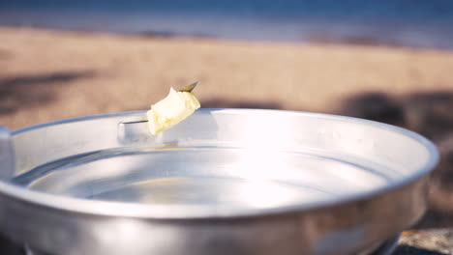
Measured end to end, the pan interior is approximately 0.18 m.
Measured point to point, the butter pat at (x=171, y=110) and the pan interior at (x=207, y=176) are 0.04 m apart.
